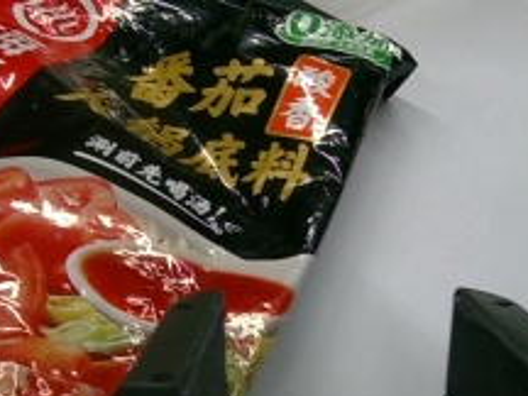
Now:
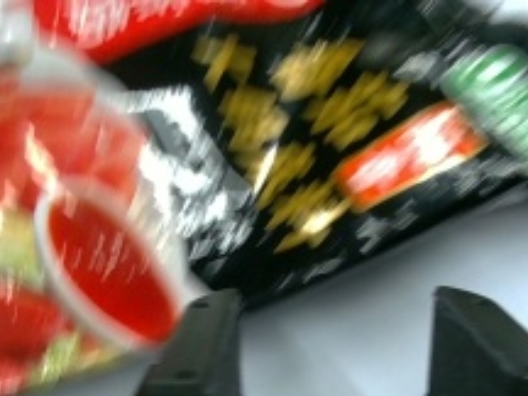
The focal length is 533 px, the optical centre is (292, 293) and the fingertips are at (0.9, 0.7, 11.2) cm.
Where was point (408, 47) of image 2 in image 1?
[231, 31]
